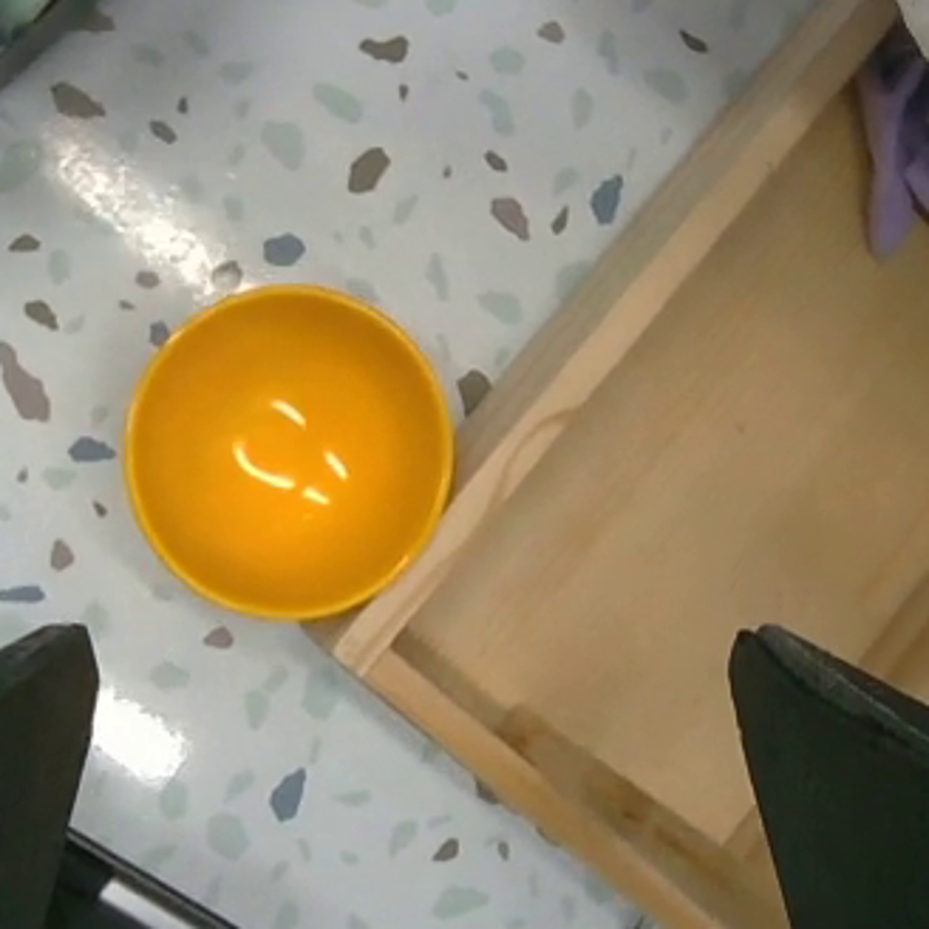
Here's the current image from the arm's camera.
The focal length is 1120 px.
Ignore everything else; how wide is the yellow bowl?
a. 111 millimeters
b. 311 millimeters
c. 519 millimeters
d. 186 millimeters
a
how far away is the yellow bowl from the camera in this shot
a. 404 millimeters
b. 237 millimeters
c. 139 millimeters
a
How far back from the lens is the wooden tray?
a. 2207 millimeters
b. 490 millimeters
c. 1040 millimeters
b
